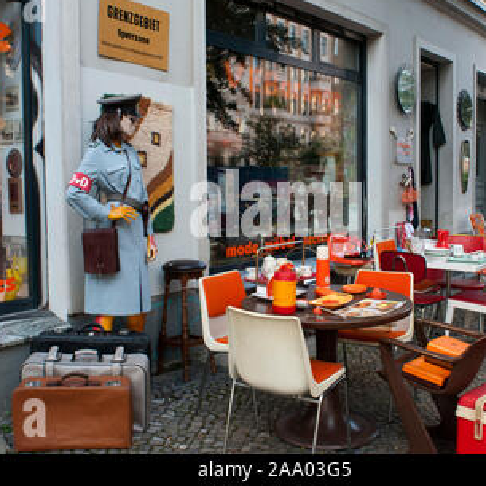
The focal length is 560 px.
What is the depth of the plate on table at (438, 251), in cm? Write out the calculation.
Edges: (424, 250), (450, 252)
True size ≈ 27.2 cm
Size in pixels = √((450 - 424)² + (252 - 250)²) = 26 px
Depth = focal length · true size / size in pixels = 560 · 27.2 / 26 = 585.8 cm
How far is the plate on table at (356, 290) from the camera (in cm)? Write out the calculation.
Edges: (341, 289), (367, 289)
True size ≈ 17.4 cm
Size in pixels = 367 - 341 = 26 px
Depth = focal length · true size / size in pixels = 560 · 17.4 / 26 = 374.8 cm
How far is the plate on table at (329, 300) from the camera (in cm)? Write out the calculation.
Edges: (312, 305), (352, 296)
True size ≈ 25.5 cm
Size in pixels = √((352 - 312)² + (305 - 296)²) = 41 px
Depth = focal length · true size / size in pixels = 560 · 25.5 / 41 = 348.3 cm
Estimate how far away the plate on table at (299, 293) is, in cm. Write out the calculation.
Edges: (252, 293), (305, 295)
True size ≈ 34.7 cm
Size in pixels = √((305 - 252)² + (295 - 293)²) = 53 px
Depth = focal length · true size / size in pixels = 560 · 34.7 / 53 = 366.6 cm
